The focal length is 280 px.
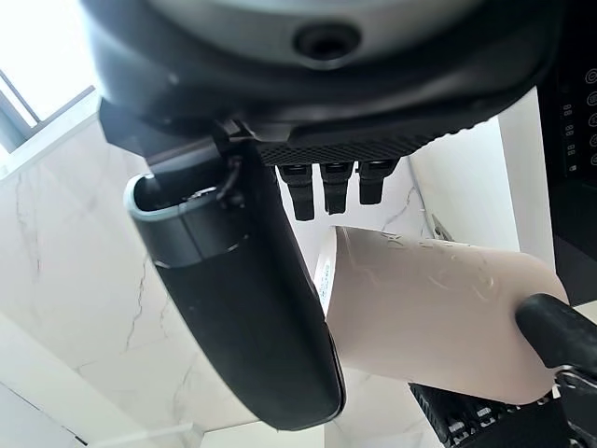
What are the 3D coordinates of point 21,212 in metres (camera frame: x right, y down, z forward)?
(-0.898, -0.065, 0.909)

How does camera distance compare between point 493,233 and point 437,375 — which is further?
point 493,233

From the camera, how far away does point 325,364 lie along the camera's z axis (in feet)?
0.28

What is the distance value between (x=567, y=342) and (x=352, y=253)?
88mm

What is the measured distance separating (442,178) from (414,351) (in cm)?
50.5

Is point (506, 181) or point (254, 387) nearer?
point (254, 387)

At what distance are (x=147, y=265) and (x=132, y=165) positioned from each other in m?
0.38

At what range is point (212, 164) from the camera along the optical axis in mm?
60

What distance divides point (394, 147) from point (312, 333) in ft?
0.18

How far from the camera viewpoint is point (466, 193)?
1.486ft

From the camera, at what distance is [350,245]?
130 millimetres

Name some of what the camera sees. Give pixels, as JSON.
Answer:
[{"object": "cup", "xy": [439, 313]}]

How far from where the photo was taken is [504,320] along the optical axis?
0.13m

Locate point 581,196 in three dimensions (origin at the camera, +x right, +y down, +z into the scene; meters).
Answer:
(0.338, -0.043, 0.331)

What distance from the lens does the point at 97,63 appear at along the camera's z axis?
45mm

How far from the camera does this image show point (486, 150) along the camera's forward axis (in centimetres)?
32.4

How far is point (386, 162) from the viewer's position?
4.83 inches

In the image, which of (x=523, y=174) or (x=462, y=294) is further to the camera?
(x=523, y=174)
